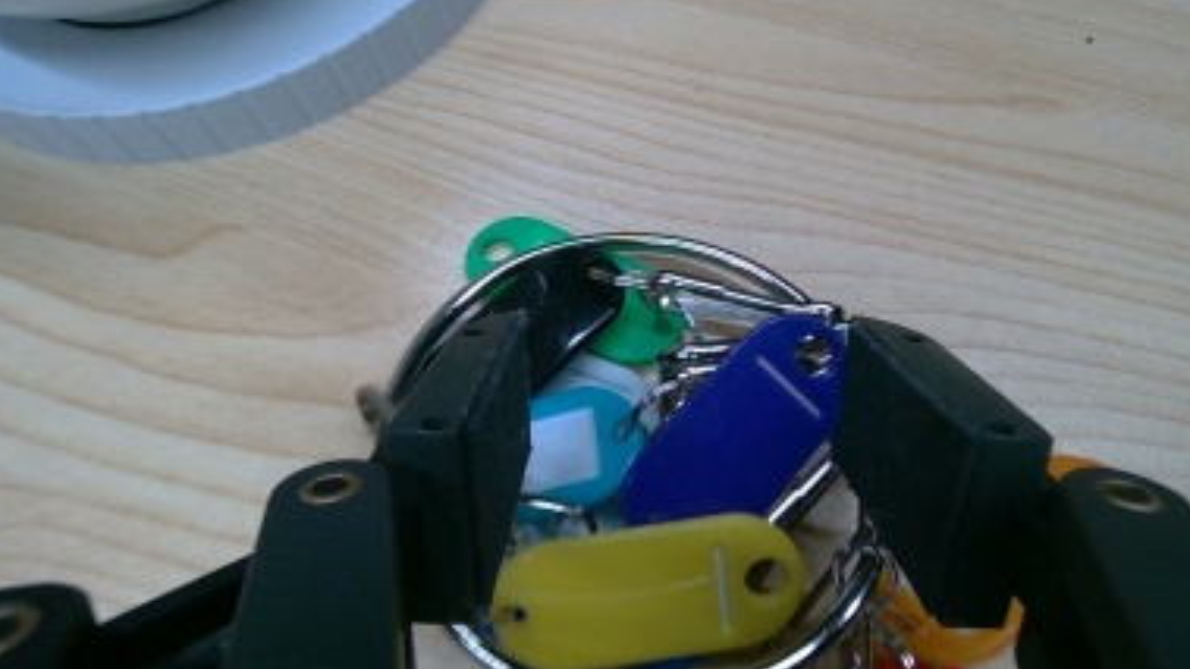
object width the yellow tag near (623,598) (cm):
1.9
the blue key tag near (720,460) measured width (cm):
2.0
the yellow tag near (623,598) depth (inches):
4.0
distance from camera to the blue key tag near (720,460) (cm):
11.0
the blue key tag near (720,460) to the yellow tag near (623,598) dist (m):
0.026
